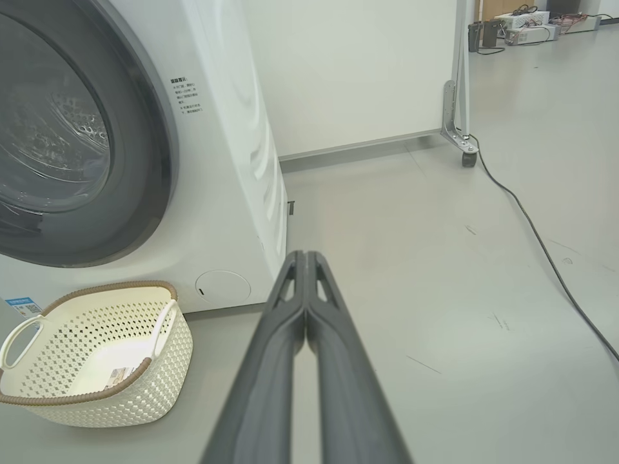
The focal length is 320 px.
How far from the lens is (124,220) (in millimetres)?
475

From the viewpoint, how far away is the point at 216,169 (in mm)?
471

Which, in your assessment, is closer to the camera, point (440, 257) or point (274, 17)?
point (440, 257)

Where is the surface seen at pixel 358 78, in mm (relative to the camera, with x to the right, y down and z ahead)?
(143, -449, 979)

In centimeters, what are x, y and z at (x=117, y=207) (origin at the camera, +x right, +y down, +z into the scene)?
(-29.2, -3.7, 47.2)

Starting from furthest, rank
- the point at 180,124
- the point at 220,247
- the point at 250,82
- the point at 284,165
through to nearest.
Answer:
the point at 284,165 > the point at 250,82 > the point at 220,247 > the point at 180,124

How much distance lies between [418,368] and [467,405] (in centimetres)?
8.5

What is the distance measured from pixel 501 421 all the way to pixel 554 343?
17.1cm

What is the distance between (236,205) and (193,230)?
0.09 metres

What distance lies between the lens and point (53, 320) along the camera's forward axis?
56.1 cm

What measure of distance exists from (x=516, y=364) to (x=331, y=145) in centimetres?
81.9

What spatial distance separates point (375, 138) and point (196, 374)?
0.89 meters

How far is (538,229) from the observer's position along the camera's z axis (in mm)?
738

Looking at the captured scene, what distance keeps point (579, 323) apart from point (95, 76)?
2.622ft

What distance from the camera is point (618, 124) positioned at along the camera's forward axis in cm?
108.9

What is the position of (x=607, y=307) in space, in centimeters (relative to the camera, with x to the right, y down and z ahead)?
(50.8, 12.9, 54.5)

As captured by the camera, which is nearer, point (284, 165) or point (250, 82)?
point (250, 82)

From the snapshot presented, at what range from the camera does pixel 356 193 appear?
39.49 inches

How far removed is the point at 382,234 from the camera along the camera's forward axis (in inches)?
32.21

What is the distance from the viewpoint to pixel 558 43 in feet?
6.89

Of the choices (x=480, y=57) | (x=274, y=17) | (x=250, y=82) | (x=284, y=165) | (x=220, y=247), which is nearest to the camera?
(x=220, y=247)

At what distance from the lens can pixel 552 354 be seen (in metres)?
0.50
